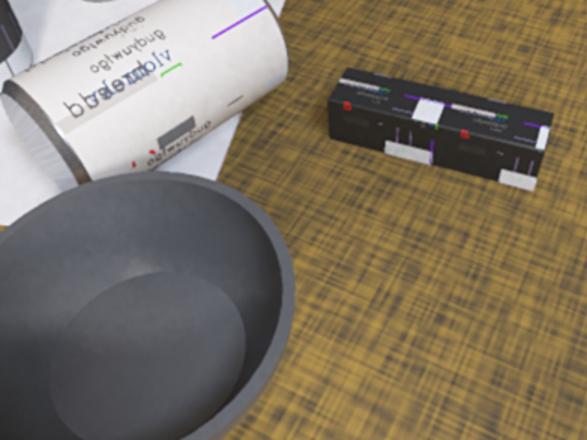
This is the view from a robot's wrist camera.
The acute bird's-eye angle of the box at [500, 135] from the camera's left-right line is 24 degrees.
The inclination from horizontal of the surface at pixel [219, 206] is 77 degrees.
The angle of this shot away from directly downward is 38 degrees.
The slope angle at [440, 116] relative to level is 1 degree.
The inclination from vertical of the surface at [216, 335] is 90 degrees.
